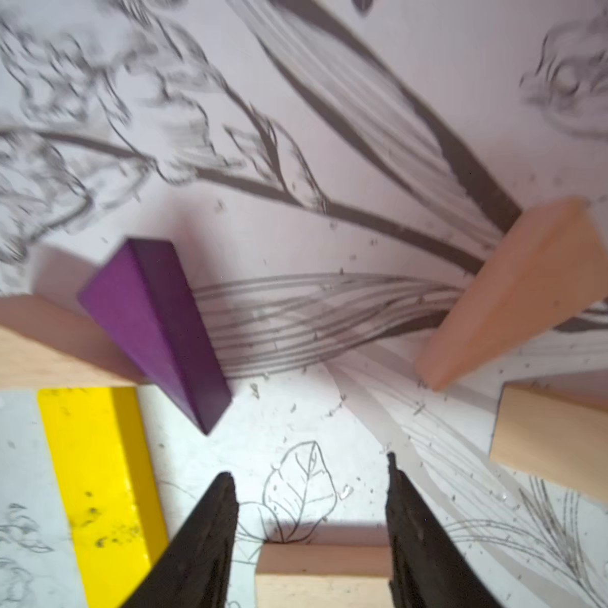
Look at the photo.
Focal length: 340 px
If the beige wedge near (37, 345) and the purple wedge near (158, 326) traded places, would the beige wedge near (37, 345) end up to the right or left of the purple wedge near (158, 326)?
Right
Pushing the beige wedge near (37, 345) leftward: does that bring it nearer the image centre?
No
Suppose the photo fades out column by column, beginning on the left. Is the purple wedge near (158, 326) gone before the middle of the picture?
Yes
